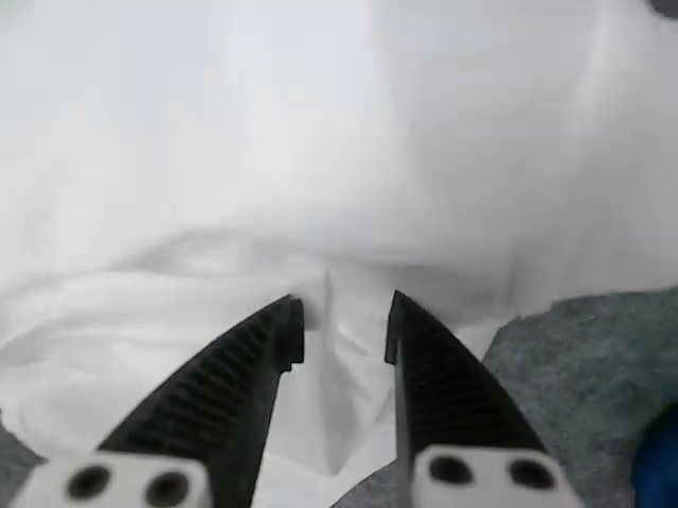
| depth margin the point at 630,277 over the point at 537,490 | 6 cm |
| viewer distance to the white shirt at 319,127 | 11 cm |
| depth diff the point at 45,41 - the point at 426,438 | 2 cm |
